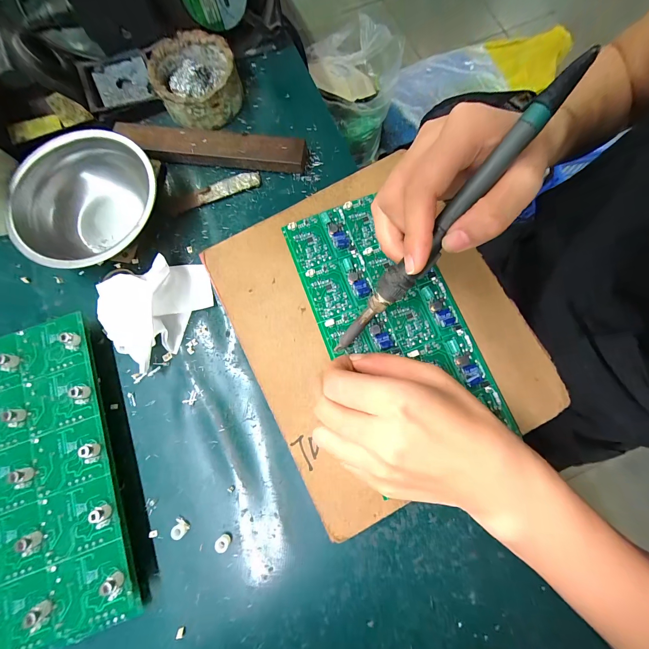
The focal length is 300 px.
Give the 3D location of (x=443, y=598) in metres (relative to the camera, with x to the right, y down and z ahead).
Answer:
(0.087, 0.202, 0.217)

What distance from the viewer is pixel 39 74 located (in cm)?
27.3

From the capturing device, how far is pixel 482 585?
0.710ft

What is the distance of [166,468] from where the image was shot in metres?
0.242

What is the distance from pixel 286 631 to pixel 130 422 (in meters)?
0.200

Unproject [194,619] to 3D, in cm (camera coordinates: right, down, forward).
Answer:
(-9.7, 21.9, 22.0)

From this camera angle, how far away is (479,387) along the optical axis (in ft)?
0.712

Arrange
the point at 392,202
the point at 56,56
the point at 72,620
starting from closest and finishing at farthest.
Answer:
the point at 392,202 → the point at 72,620 → the point at 56,56

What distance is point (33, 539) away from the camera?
210 millimetres

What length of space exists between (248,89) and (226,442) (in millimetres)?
367

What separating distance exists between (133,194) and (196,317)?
0.455 ft

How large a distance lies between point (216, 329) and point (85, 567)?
0.192 metres

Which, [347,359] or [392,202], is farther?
[347,359]

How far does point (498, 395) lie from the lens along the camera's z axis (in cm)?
21.4

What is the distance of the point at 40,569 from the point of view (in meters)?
0.209

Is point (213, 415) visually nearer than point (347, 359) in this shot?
No

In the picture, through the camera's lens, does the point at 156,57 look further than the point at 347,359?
Yes

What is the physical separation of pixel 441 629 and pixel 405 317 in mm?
228

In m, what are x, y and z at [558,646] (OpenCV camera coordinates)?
(0.160, 0.221, 0.203)

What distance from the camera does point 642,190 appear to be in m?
0.192

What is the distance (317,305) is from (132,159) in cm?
22.3

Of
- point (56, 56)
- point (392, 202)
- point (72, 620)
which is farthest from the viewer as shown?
point (56, 56)

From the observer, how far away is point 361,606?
0.218 meters
